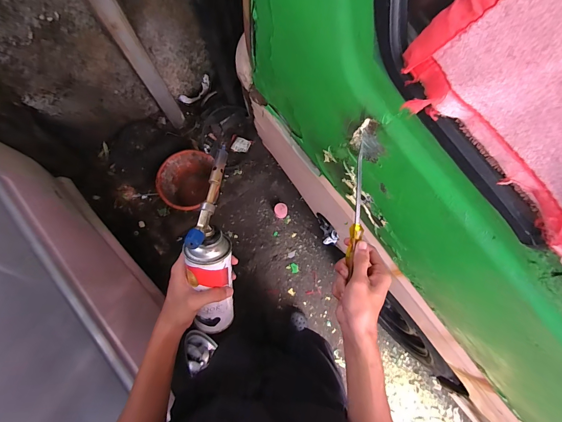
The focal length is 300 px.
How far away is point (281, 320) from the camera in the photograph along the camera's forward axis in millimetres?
1360

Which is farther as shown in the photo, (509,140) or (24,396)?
(24,396)

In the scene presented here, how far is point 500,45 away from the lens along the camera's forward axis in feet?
0.784

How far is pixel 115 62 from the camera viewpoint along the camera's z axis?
1.145 meters

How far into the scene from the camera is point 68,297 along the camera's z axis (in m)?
0.646

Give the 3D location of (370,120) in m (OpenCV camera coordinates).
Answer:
(0.121, -0.121, 0.408)

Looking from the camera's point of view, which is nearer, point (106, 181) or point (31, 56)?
point (31, 56)

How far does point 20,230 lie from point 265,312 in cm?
96.0

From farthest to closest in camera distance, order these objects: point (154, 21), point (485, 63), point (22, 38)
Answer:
point (154, 21) → point (22, 38) → point (485, 63)

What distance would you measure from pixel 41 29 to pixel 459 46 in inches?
44.80

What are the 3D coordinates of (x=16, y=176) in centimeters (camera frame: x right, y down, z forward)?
(-65.0, -8.3, 74.4)

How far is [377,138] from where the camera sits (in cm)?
42.0

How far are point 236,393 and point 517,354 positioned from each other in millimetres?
452

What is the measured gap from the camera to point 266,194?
4.911ft

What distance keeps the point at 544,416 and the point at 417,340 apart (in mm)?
532

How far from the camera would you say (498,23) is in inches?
9.17

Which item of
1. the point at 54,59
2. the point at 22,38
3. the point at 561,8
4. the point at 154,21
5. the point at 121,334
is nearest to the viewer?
the point at 561,8

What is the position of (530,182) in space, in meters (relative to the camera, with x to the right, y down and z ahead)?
(0.233, -0.027, 0.283)

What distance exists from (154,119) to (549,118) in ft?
5.126

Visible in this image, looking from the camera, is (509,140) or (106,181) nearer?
(509,140)

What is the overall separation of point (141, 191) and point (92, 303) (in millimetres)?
851

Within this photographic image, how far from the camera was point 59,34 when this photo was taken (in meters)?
0.935

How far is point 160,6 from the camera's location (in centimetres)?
107.6
